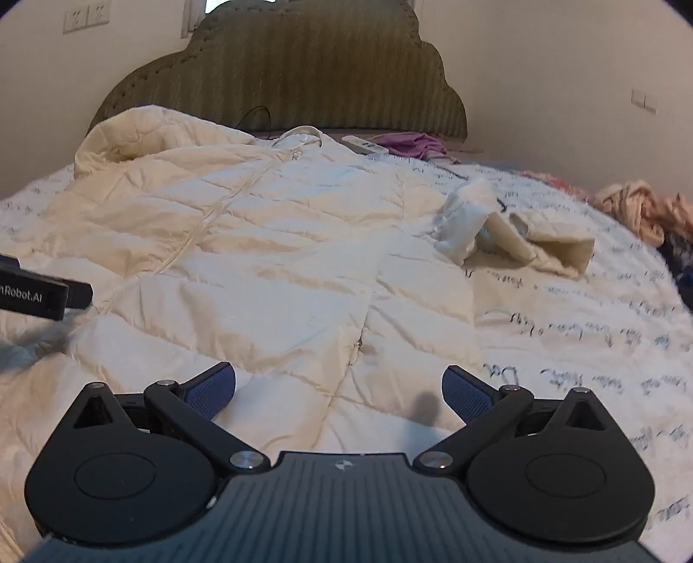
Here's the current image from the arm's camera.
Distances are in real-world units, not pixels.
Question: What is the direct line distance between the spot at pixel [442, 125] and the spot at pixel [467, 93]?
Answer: 36.7 centimetres

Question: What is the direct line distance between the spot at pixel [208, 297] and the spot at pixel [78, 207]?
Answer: 26.1 centimetres

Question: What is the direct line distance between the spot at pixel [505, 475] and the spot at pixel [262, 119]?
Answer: 130.8 centimetres

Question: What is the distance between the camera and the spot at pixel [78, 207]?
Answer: 27.2 centimetres

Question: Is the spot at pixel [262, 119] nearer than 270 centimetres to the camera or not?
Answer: yes

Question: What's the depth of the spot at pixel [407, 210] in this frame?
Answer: 36.5 centimetres

